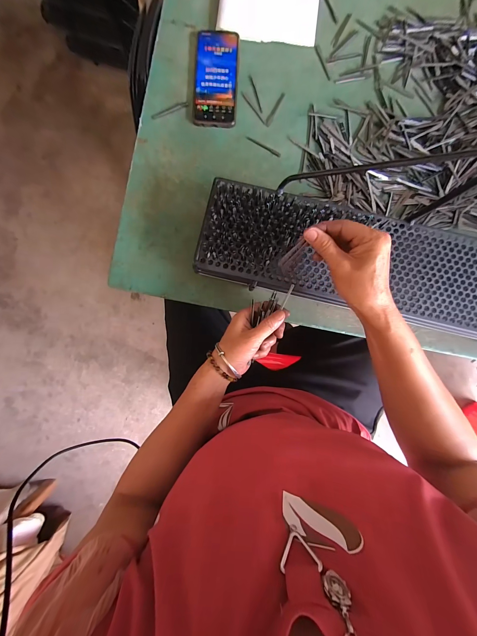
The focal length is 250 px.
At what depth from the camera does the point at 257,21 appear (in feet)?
1.444

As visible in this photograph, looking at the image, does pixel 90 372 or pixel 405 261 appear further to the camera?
pixel 90 372

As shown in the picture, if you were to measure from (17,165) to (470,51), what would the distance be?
1.468 metres

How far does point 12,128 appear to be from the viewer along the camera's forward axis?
3.360 ft

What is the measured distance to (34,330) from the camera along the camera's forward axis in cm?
105.0

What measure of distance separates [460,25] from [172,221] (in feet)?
2.069

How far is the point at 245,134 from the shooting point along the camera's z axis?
1.451 ft

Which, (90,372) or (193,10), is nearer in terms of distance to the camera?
(193,10)

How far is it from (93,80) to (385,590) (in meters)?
1.656

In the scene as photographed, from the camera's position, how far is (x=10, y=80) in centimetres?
106.0

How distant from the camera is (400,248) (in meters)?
0.380

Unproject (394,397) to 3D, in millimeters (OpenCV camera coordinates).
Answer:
(195, 100, 308)

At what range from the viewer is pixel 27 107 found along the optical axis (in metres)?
1.054

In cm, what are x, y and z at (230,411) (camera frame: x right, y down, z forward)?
(-1.2, 14.7, 38.7)

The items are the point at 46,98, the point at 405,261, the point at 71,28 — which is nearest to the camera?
the point at 405,261

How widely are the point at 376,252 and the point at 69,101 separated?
1455mm

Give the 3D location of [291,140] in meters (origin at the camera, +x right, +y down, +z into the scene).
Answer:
(0.095, -0.319, 0.445)

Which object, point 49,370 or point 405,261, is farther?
point 49,370

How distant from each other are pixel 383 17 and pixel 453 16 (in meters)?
0.129

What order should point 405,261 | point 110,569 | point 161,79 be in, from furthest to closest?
point 161,79 → point 405,261 → point 110,569

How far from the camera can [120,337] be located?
1059mm

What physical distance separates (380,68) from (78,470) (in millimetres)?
1605

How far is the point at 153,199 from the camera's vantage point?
437 mm
